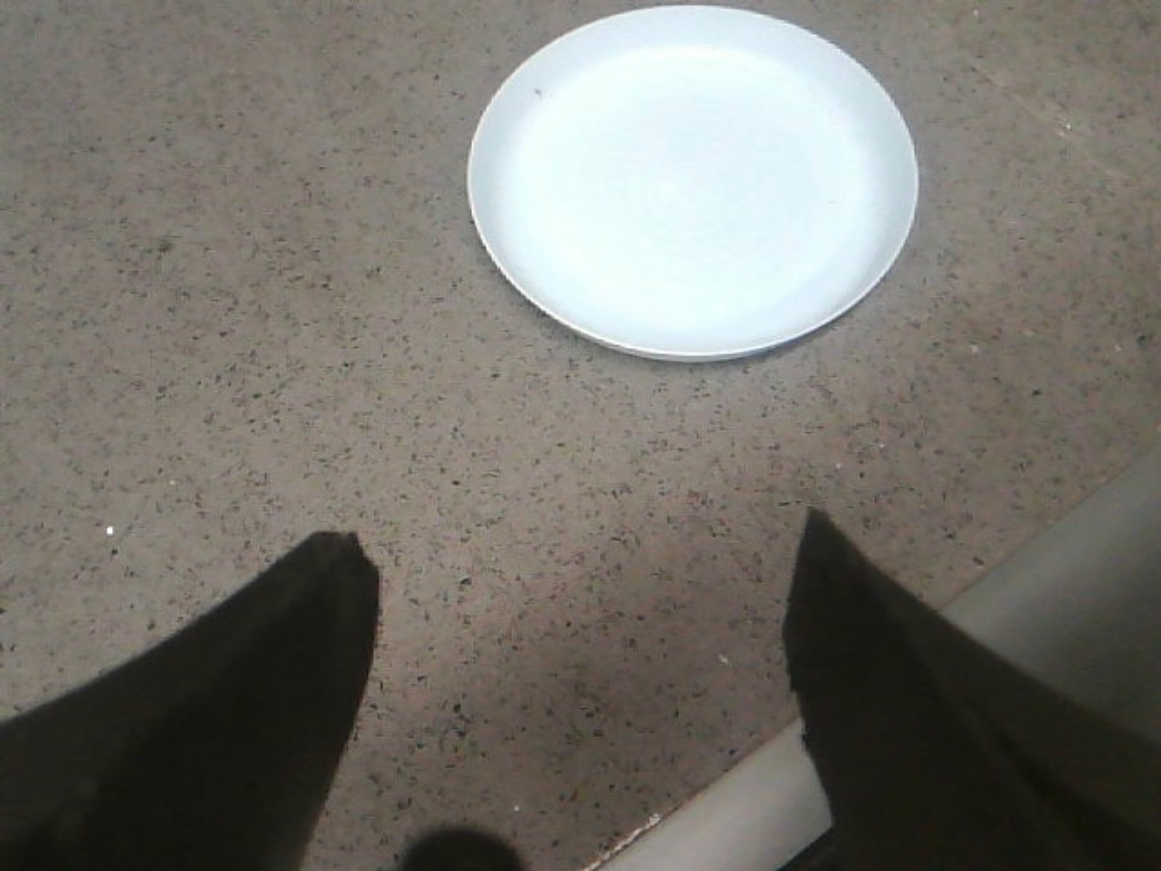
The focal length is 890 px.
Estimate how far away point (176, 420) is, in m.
0.345
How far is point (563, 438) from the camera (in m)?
0.334
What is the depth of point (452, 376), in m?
0.348
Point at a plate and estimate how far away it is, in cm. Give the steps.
Pixel: (695, 176)
Edges: (468, 183), (917, 183)
Size in the image = 917 - 468 = 449 px
Real size ≈ 18.3 cm
Depth = focal length * real size / size in the image = 890 * 18.3 / 449 = 36.3 cm
